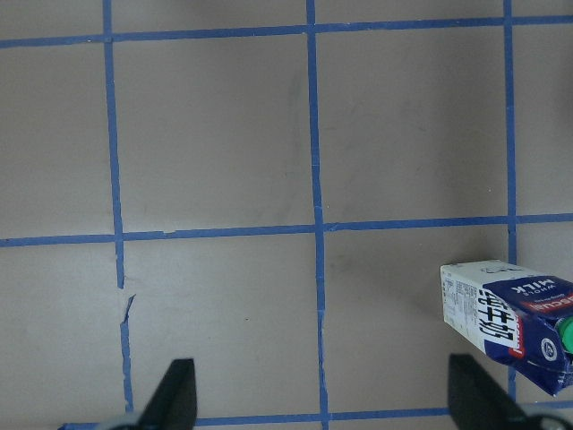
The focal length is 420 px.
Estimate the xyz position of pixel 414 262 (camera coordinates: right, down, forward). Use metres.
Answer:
(0.154, 0.058, 0.511)

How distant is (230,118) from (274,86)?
6.5cm

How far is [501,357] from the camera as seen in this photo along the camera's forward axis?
0.385m

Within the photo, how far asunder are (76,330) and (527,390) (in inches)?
22.39

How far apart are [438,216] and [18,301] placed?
0.527 metres

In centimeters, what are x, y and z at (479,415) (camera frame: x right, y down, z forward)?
(5.6, 5.9, 12.2)

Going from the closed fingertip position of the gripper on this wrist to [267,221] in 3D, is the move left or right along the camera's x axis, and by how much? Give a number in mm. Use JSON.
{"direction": "left", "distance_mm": 37}

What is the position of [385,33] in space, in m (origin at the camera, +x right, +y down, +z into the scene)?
(0.115, -0.215, 0.493)

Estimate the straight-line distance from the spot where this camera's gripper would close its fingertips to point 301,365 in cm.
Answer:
38.1

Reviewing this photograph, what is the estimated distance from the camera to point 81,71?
1.620 ft

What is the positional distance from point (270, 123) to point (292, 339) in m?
0.267

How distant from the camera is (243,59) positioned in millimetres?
494

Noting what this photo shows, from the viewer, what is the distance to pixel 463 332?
458 millimetres

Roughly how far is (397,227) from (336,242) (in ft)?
0.250

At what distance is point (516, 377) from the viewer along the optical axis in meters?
0.520

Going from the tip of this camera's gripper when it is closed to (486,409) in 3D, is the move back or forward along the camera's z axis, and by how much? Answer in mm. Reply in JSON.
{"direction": "back", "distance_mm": 43}

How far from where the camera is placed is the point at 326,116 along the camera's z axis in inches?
19.64

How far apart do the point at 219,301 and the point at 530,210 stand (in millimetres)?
396

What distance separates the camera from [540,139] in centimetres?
50.3

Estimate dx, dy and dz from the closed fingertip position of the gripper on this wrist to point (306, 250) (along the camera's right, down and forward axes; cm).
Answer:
(1.1, -1.4, 34.9)

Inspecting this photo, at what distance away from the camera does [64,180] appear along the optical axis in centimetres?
50.2

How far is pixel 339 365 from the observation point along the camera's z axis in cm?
51.9
